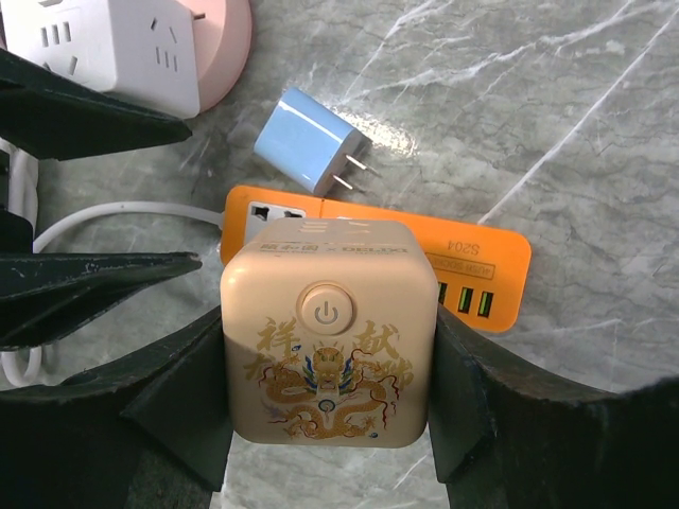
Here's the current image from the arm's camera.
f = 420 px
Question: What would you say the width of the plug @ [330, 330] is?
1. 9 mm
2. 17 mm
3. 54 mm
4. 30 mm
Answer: 3.

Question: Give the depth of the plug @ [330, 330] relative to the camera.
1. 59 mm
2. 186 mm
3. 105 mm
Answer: 3.

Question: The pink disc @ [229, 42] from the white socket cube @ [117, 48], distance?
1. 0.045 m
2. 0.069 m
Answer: 2.

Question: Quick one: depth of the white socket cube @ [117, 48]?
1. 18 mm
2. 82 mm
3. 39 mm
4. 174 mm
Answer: 4.

